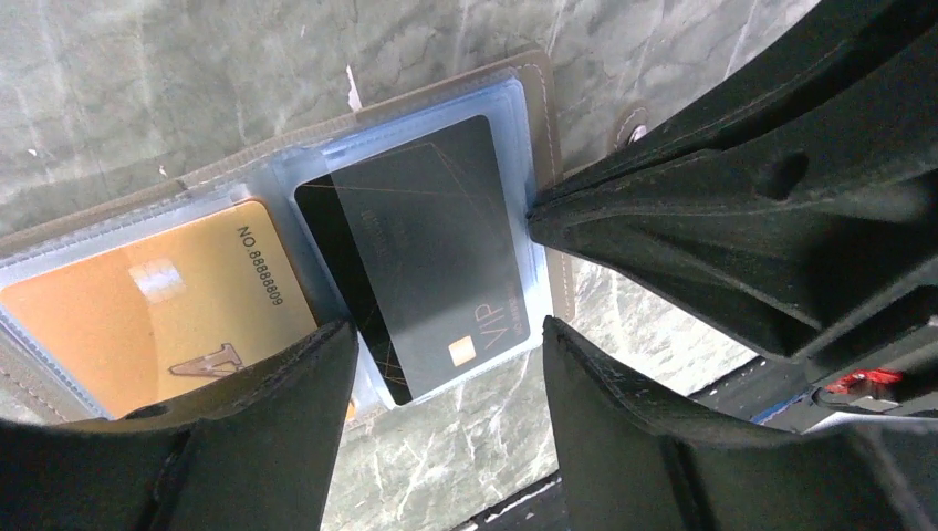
Seen from the camera, is the motion left or right when the hand shifts sideways from where the black VIP card at <405, 215> is to where the orange credit card at <170, 310> is?
left
After a horizontal flip of the picture, which one should I tell a viewer is the leftmost, the orange credit card at <170, 310> or the black VIP card at <405, 215>?
the black VIP card
